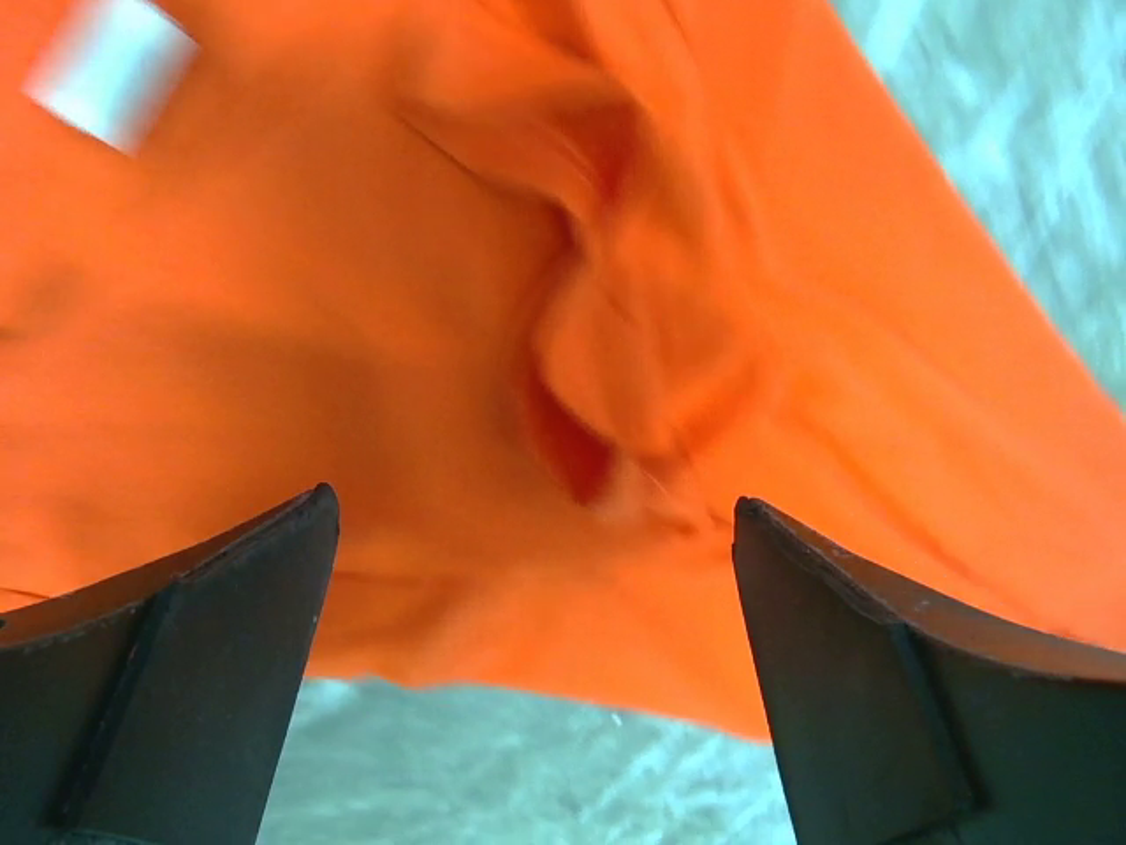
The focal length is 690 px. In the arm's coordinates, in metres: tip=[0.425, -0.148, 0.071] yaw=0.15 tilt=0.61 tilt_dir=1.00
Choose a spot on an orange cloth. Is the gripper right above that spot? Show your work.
Orange cloth: pixel (556, 277)
Where the gripper would land: (463, 417)
Gap right in the image: about 0.028 m
Gap up in the image: about 0.037 m
Image right, in the arm's axes = (cos(yaw), sin(yaw)) = (cos(0.15), sin(0.15)) = (0.989, 0.149)
Image up, in the arm's axes = (-sin(yaw), cos(yaw)) = (-0.149, 0.989)
Move = gap right * image right + gap up * image up = 0.028 * (0.989, 0.149) + 0.037 * (-0.149, 0.989) = (0.022, 0.041) m
New position = tip + move = (0.425, -0.148) + (0.022, 0.041) = (0.447, -0.107) m
Distance to move = sqrt(0.022^2 + 0.041^2) = 0.047 m
Lined up (within 0.02 m)? 0.047 >= 0.02, so no
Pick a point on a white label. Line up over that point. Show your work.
White label: pixel (115, 62)
Where the gripper would land: (463, 417)
Gap right in the image: about -0.065 m
Gap up in the image: about 0.087 m
Image right, in the arm's axes = (cos(yaw), sin(yaw)) = (cos(0.15), sin(0.15)) = (0.989, 0.149)
Image up, in the arm's axes = (-sin(yaw), cos(yaw)) = (-0.149, 0.989)
Move = gap right * image right + gap up * image up = -0.065 * (0.989, 0.149) + 0.087 * (-0.149, 0.989) = (-0.077, 0.076) m
New position = tip + move = (0.425, -0.148) + (-0.077, 0.076) = (0.348, -0.072) m
Distance to move = sqrt((-0.077)^2 + 0.076^2) = 0.108 m
Lined up before moving (within 0.02 m)? 0.108 >= 0.02, so no
